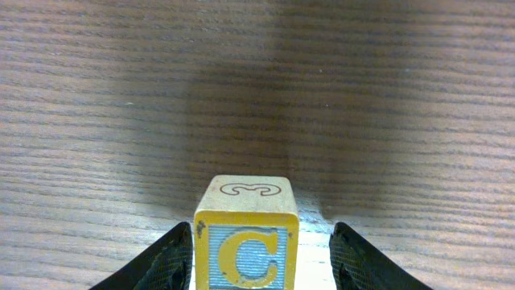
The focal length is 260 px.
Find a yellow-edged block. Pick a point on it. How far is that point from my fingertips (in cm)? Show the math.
Where the fingertips would meet: at (257, 238), depth ≈ 9.5 cm
Yellow-edged block: at (245, 213), depth ≈ 7.3 cm
Forward = object depth - fingertip depth = 7.3 - 9.5 = -2.2 cm
Right of the fingertips ≈ -0.3 cm
Down from the fingertips ≈ -1.5 cm
Total distance = √(forward² + right² + down²) = √((-2.2)² + (-0.3)² + (-1.5)²) = 2.7 cm
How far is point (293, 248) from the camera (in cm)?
7.4
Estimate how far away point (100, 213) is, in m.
0.105
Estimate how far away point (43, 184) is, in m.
0.103
